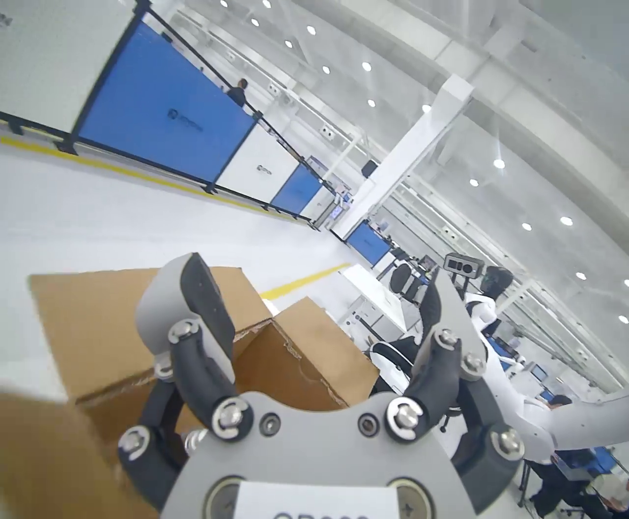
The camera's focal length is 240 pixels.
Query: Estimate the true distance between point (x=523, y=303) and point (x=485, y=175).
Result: 4.87 metres
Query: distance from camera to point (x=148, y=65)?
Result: 1.62 metres
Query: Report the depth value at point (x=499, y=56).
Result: 5.67 metres
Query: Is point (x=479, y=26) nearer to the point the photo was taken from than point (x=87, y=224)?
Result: no
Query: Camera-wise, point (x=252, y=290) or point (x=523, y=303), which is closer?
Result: point (x=252, y=290)
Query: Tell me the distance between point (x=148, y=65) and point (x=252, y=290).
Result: 2.23 metres
